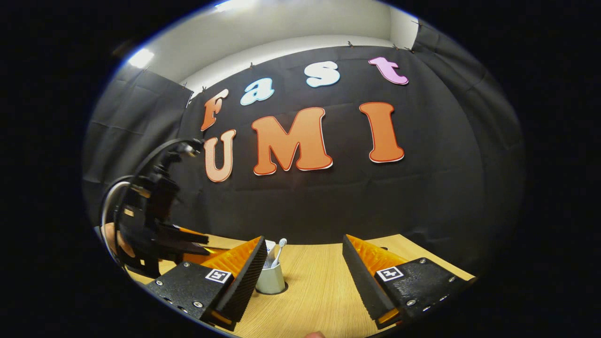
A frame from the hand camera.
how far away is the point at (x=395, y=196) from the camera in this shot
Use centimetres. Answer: It's about 52.5 centimetres away.
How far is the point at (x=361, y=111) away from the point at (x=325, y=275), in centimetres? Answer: Roughly 69.2 centimetres.
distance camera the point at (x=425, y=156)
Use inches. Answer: Approximately 19.1 inches.
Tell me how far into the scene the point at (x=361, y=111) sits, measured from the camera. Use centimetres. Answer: 56.6 centimetres.
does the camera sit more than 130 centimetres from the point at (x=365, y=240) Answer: nope
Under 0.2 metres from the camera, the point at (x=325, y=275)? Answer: nope
